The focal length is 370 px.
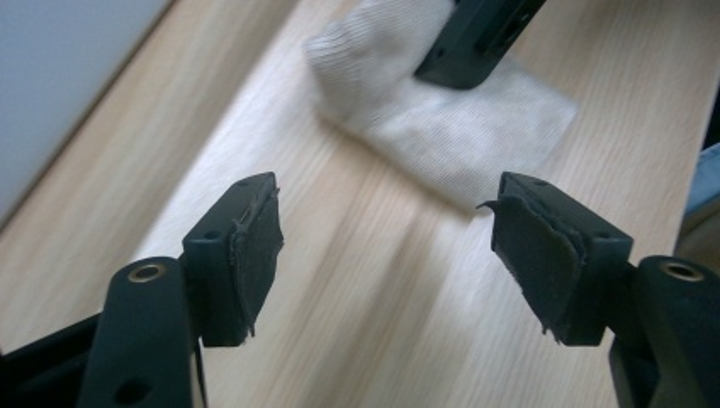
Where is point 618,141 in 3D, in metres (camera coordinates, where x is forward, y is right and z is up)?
(0.147, 0.104, 0.025)

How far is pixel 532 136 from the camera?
0.478ft

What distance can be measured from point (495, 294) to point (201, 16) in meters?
0.161

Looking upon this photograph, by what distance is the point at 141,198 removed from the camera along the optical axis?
0.439ft

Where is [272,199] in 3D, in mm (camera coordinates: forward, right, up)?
(100, -24, 1)

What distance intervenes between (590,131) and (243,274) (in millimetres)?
143

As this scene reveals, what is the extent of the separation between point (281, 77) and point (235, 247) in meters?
0.095

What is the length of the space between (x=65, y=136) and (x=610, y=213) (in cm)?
20.5

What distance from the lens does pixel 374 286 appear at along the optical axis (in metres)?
0.130

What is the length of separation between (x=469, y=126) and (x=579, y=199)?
0.050 metres

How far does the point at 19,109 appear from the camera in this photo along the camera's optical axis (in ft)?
0.370

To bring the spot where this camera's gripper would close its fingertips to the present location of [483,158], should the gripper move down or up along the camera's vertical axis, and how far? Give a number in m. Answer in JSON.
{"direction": "up", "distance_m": 0.019}

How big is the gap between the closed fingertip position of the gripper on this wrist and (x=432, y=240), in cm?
3.0

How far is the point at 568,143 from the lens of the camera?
14.6 centimetres

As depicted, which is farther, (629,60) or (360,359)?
(629,60)

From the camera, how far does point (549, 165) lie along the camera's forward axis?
0.470 feet

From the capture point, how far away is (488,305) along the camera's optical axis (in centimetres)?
13.0

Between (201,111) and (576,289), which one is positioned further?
(201,111)

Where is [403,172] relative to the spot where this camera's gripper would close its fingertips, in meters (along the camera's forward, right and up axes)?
(0.029, 0.006, 0.014)

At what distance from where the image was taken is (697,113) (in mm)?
152

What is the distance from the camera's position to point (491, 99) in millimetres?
148

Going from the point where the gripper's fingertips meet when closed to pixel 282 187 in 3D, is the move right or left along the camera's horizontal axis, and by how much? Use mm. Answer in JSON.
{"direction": "left", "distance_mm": 39}

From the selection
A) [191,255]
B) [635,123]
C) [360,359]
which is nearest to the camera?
[191,255]

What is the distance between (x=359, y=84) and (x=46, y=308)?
0.434 ft

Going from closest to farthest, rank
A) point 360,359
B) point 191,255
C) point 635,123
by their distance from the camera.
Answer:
point 191,255 → point 360,359 → point 635,123

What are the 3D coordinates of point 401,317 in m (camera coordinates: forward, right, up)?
(0.128, 0.014, -0.039)
